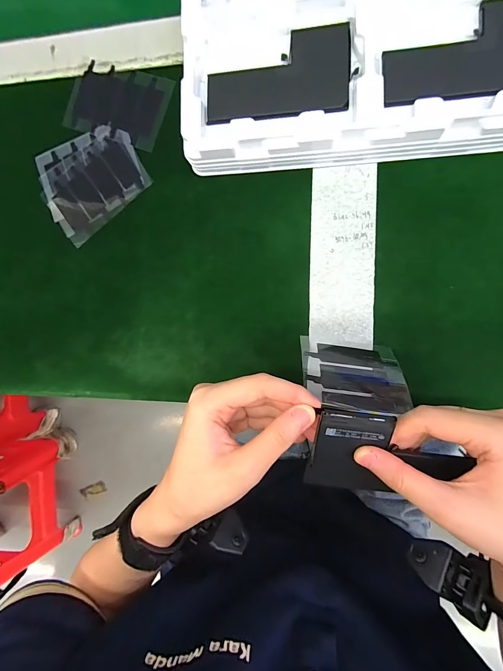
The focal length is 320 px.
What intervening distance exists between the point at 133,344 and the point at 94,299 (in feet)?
0.192

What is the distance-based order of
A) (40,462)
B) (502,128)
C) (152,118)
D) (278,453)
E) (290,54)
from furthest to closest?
1. (40,462)
2. (152,118)
3. (290,54)
4. (502,128)
5. (278,453)

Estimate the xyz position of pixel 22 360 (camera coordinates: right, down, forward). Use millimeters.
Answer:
(-219, 24, 305)

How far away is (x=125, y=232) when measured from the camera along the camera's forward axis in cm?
28.9

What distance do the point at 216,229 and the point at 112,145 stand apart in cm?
12.5

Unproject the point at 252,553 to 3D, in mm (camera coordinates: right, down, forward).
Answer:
(1, 201, 293)

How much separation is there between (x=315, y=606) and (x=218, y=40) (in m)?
0.447

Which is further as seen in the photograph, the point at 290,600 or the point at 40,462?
the point at 40,462

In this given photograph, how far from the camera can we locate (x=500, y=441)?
160 millimetres

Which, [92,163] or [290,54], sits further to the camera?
[92,163]

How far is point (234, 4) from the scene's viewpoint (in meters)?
0.246

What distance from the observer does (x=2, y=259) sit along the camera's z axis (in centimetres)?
30.7

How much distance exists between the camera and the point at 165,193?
0.925 feet

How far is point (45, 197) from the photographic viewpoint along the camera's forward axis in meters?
0.298

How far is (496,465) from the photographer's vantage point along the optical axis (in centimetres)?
16.1

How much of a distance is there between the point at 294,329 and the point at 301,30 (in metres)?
0.225

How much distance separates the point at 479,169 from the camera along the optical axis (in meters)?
0.242

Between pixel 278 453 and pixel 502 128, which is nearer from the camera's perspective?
pixel 278 453

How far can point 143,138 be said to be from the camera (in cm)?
28.5

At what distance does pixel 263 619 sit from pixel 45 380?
0.270 meters

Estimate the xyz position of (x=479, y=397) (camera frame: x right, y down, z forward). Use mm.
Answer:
(172, 46, 240)

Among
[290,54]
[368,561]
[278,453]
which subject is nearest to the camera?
[278,453]

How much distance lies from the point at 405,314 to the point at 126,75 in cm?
32.0
